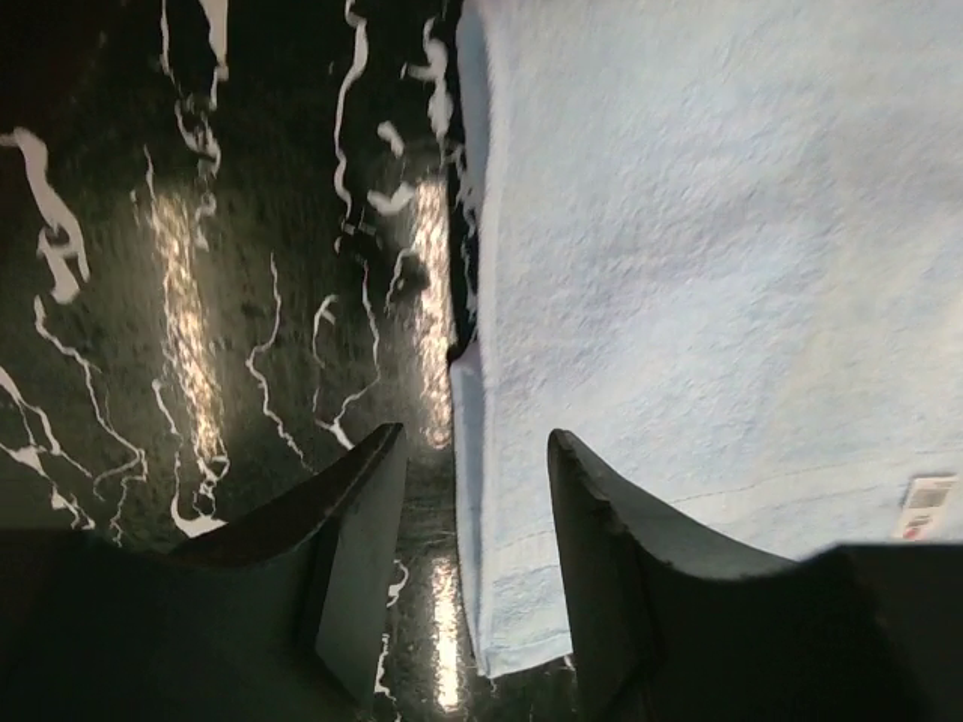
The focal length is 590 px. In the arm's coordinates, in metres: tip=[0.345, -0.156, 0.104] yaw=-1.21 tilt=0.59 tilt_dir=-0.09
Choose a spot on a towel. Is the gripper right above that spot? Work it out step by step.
Towel: at (719, 181)
Where the gripper would land: (413, 341)
Gap right in the image ≈ 0.124 m
Gap up in the image ≈ 0.061 m
Image right, in the arm's axes = (cos(yaw), sin(yaw)) = (cos(-1.21), sin(-1.21)) = (0.353, -0.936)
Image up, in the arm's axes = (-sin(yaw), cos(yaw)) = (0.936, 0.353)
Move = gap right × image right + gap up × image up = 0.124 × (0.353, -0.936) + 0.061 × (0.936, 0.353) = (0.101, -0.095) m
Target = tip + move = (0.345, -0.156) + (0.101, -0.095) = (0.446, -0.251) m
Distance to move = √(0.101² + (-0.095)²) = 0.139 m
Lined up (within 0.02 m)? 0.139 ≥ 0.02, so no
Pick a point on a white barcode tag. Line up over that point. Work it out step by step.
White barcode tag: at (924, 507)
Where the gripper would land: (413, 341)
Gap right in the image ≈ 0.298 m
Gap up in the image ≈ -0.120 m
Image right, in the arm's axes = (cos(yaw), sin(yaw)) = (cos(-1.21), sin(-1.21)) = (0.353, -0.936)
Image up, in the arm's axes = (-sin(yaw), cos(yaw)) = (0.936, 0.353)
Move = gap right × image right + gap up × image up = 0.298 × (0.353, -0.936) + (-0.120) × (0.936, 0.353) = (-0.007, -0.321) m
Target = tip + move = (0.345, -0.156) + (-0.007, -0.321) = (0.338, -0.477) m
Distance to move = √((-0.007)² + (-0.321)²) = 0.321 m
Lined up already (within 0.02 m)? 0.321 ≥ 0.02, so no
